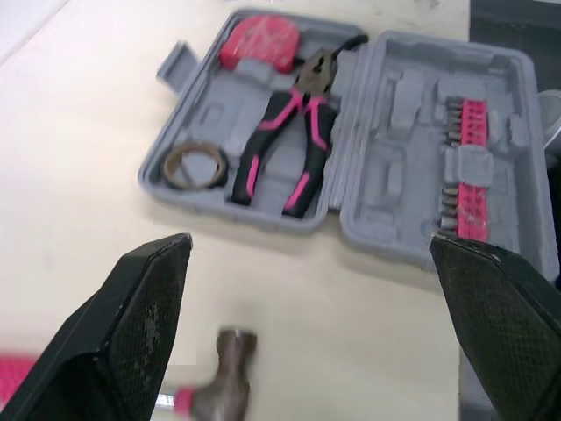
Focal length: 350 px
**Question:** I'm checking: point 514,304 further than 0.1 meters from the camera? Write 1 for yes and 0 for no.
**Answer:** 0

**Question:** Estimate how far from the lens point 306,219 is.
**Answer:** The camera is 0.214 meters from point 306,219.

**Question:** Who is nearer to the camera, point 323,210 or point 294,47?
**Answer:** Point 323,210 is closer.

**Question:** From point 247,80, how far is point 514,304?
**Answer:** The distance is about 0.251 meters.

**Question:** Please compute the straight-line distance between point 306,219 and point 294,47.
**Answer:** That's roughly 0.154 meters.

**Question:** How far away from the viewer does point 354,65 sit?
**Answer:** 0.272 meters from the camera.

**Question:** Point 260,125 is how far from the camera?
**Answer:** Its depth is about 0.235 meters.

**Question:** Find the depth of point 247,80.
**Answer:** It's 0.272 meters away.

